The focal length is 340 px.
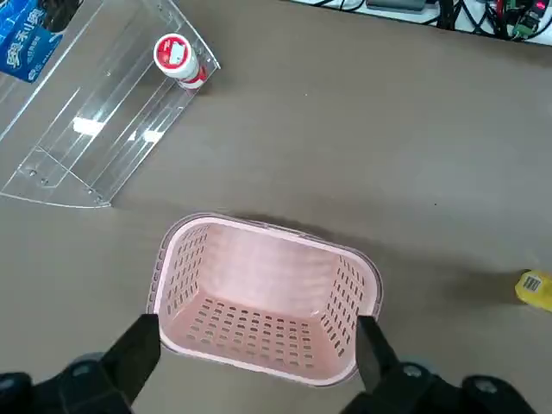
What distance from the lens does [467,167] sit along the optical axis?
0.596 meters

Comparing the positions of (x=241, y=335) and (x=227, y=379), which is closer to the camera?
(x=241, y=335)

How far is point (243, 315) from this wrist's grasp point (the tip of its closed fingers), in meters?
0.445

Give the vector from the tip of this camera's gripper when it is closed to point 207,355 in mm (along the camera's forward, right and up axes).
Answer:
(264, -80, -131)

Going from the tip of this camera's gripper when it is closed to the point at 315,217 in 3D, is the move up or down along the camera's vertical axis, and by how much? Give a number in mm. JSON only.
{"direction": "up", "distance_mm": 40}

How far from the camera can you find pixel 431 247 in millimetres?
612

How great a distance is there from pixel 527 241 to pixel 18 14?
31.66 inches

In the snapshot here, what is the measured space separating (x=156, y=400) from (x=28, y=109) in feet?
1.910

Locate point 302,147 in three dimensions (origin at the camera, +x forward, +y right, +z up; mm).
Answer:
(593, 44, 114)

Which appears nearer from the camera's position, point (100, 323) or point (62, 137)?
point (62, 137)

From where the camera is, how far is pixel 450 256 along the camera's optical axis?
614 millimetres

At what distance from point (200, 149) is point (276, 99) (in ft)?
0.524

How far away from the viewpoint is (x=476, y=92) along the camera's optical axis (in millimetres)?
582

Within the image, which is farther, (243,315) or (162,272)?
(243,315)

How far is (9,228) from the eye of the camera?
0.607 meters

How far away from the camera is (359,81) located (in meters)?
0.580

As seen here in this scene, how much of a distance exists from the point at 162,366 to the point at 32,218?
14.32 inches

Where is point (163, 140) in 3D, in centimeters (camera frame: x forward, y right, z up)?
(59.1, -20.2, 12.7)

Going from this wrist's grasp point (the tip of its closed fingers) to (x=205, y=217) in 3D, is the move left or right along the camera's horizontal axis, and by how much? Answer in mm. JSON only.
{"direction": "left", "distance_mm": 84}

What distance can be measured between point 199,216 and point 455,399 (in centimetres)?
37.1

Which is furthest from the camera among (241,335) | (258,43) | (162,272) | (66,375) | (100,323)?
(100,323)

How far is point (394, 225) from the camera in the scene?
1.993 ft

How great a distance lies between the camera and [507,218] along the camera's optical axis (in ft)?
1.988

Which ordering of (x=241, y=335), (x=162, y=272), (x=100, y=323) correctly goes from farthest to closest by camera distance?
(x=100, y=323), (x=241, y=335), (x=162, y=272)

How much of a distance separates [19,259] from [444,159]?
796mm

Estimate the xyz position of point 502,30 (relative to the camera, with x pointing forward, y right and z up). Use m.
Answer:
(0.569, 0.386, 0.311)

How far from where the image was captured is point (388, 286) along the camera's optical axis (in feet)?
2.033
